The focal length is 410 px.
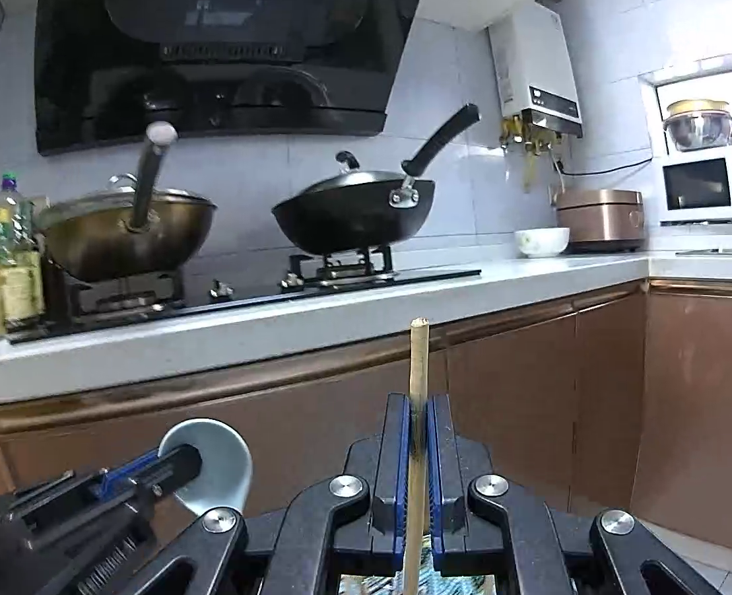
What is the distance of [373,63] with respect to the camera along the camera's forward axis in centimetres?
87.7

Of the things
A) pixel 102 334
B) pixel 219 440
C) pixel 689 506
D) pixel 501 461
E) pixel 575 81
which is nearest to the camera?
pixel 219 440

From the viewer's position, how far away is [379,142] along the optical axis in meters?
1.097

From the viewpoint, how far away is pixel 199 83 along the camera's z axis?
2.477 feet

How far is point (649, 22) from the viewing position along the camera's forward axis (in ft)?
3.267

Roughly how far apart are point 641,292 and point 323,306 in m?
0.741

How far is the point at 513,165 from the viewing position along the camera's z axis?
4.325 ft

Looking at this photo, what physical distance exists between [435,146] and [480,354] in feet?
1.019

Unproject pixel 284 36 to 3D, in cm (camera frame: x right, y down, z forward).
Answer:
(-18.4, -53.4, 70.6)

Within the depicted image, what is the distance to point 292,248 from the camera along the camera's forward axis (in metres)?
0.998

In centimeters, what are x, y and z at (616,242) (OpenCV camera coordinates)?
(79.3, -18.1, 111.2)

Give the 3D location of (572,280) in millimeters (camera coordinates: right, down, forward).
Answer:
(345, -29, 620)

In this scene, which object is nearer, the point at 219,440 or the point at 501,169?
the point at 219,440

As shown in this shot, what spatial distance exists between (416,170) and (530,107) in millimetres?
826

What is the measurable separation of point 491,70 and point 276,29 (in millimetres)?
895

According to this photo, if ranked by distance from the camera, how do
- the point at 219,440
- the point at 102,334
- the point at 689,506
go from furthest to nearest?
1. the point at 689,506
2. the point at 102,334
3. the point at 219,440

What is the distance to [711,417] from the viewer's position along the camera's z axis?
0.626 metres

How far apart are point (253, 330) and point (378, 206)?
34.3cm

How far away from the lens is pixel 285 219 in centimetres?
73.0

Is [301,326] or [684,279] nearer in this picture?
[301,326]

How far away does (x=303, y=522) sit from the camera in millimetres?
70

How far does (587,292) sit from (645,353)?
31.5cm

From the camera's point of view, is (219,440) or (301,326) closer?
(219,440)
